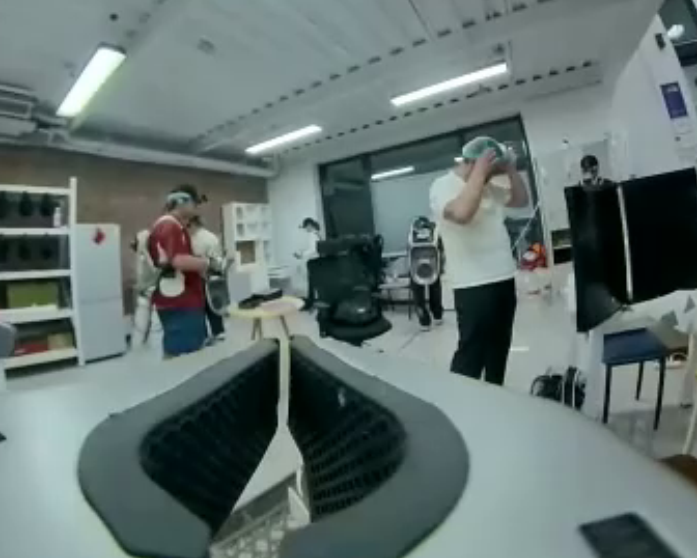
the surface at [50, 359] depth estimate: 250 cm
nearer of the surface at [351, 9] and the surface at [370, 38]: The surface at [351, 9]
the surface at [359, 146] depth value: 508 cm
distance camera to the surface at [330, 92]: 300 cm
measured depth of the surface at [104, 276]: 289 cm
camera-to-surface at [38, 189] distance: 211 cm
